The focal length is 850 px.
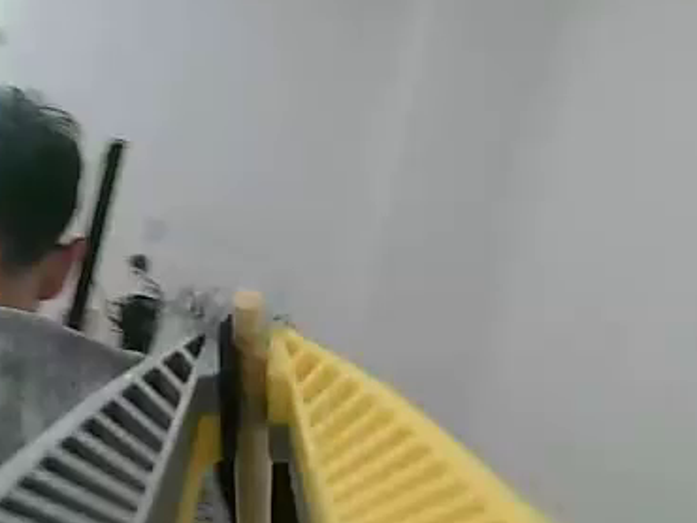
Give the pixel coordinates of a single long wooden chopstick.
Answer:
(253,503)

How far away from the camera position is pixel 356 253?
184.2 centimetres

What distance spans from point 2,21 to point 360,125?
782 mm

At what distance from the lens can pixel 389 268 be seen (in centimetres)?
180.1

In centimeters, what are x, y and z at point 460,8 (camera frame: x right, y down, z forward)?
(22.3, -50.2, 168.4)

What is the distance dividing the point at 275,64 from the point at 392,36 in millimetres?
256

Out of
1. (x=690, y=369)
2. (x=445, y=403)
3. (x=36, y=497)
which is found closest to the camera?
(x=36, y=497)

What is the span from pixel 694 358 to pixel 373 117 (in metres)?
0.94

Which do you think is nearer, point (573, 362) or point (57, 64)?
point (573, 362)

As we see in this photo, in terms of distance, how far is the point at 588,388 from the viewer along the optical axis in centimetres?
122.6

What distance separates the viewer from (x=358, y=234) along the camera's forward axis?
1.84 meters

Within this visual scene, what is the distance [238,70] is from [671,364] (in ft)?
3.51

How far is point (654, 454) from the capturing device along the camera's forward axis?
3.574ft

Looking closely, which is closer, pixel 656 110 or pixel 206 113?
pixel 656 110

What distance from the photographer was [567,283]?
1311mm

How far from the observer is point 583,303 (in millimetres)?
1272

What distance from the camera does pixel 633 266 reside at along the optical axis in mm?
1182

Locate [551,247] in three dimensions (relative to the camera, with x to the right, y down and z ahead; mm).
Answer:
(315, -24, 1369)
